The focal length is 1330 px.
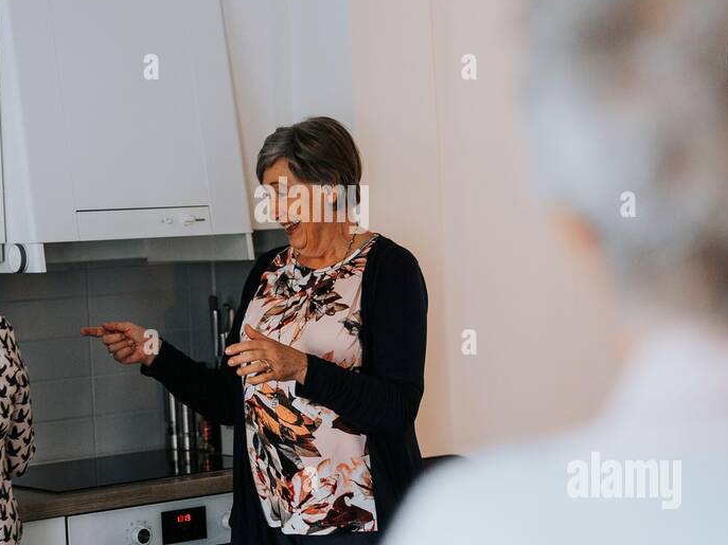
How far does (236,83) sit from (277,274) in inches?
35.1

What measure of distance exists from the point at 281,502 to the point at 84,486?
0.74m

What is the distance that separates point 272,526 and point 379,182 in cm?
105

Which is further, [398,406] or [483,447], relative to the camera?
[483,447]

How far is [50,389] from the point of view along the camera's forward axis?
3339 millimetres

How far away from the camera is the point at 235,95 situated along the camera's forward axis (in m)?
3.23

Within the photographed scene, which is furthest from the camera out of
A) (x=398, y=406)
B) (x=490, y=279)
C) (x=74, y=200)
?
(x=490, y=279)

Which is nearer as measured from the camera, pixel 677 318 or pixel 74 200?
pixel 677 318

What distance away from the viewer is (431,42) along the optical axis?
3291 mm

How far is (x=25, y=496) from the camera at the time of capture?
283cm

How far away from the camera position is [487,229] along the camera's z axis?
3440 mm

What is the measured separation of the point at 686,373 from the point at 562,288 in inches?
61.1

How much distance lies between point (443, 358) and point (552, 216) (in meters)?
0.50

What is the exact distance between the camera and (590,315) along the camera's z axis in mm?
3572

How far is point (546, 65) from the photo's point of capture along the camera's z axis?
11.0 feet

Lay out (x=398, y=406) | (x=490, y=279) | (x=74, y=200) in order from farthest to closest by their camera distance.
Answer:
(x=490, y=279) → (x=74, y=200) → (x=398, y=406)

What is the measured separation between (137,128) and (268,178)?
0.75 m

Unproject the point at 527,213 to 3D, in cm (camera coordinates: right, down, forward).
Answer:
(43, -16, 350)

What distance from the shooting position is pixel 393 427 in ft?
7.48

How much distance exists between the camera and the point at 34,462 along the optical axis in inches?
131

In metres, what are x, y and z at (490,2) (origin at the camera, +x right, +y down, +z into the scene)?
(0.32, -0.68, 3.36)

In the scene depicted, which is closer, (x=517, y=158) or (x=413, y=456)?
(x=413, y=456)

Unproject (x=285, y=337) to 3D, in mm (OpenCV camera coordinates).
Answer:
(-142, 117, 2398)
